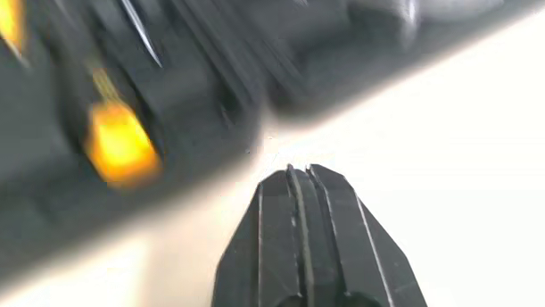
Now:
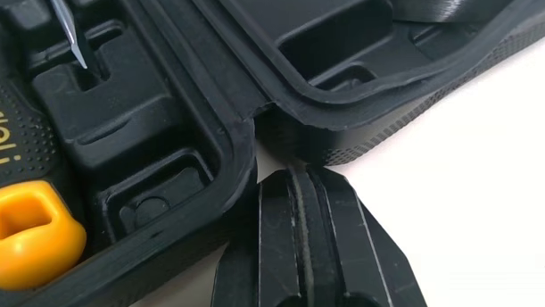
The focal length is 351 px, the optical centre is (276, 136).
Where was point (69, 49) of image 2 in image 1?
[134, 33]
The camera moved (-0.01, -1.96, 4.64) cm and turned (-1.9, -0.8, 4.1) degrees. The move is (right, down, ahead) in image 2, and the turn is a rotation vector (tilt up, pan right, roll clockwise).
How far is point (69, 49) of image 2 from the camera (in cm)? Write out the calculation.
In image 1: (134, 33)
Lens distortion: small
Corrected for the turn = (134, 33) rotated by (1.9, 0.8, -4.1) degrees = (131, 31)
Disparity in x = 131 − 69 = 62 px
Pixels from centre = 131 − 276 = -145 px
Depth = (focal length × move right − pixels from centre × move ahead) ÷ disparity = (351 × (-0.01) − (-145) × 4.64) ÷ 62 = (-3.51 − (-672.8)) ÷ 62 = 669.29 ÷ 62 = 10.8 cm
